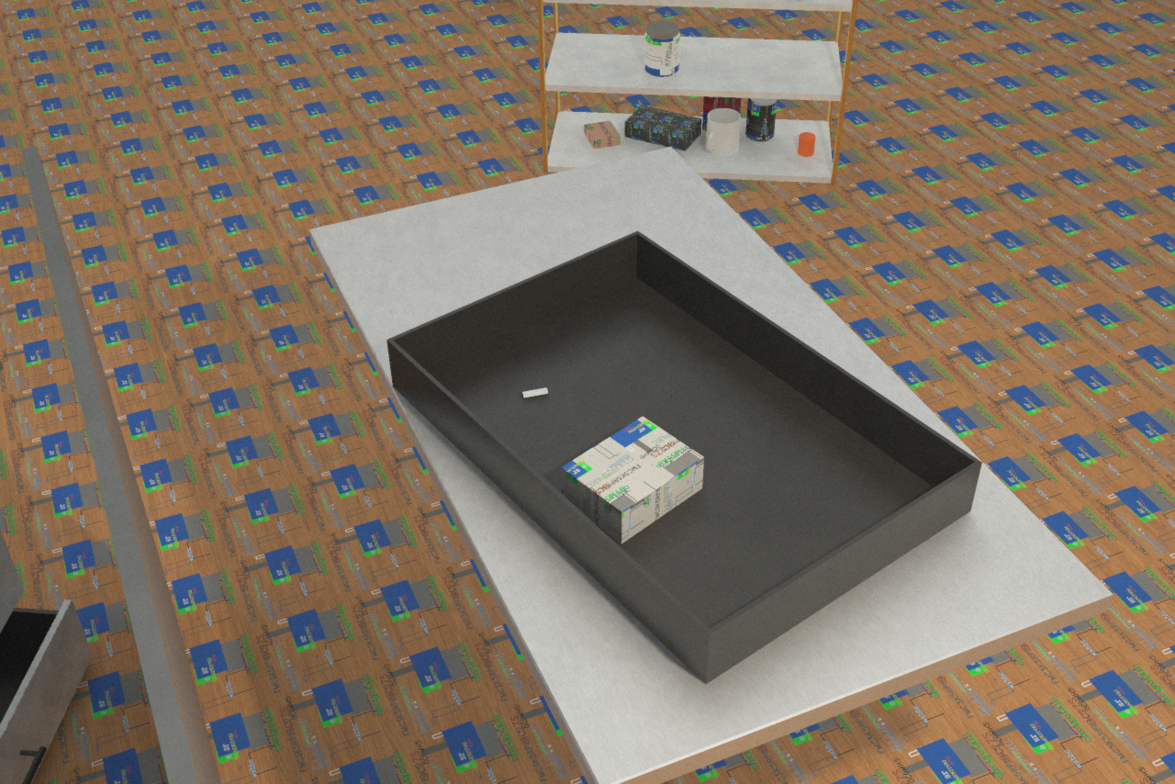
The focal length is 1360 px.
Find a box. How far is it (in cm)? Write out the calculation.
Pixel: (632, 478)
Edge pixels: (581, 512), (682, 443)
Apparent span = √((682 - 581)² + (512 - 443)²) = 122 px
Physical span ≈ 14.1 cm
Depth = focal length × physical span / apparent span = 1360 × 14.1 / 122 = 157.2 cm
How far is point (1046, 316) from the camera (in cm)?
297.0
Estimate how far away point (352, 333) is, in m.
2.944
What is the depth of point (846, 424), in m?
1.660
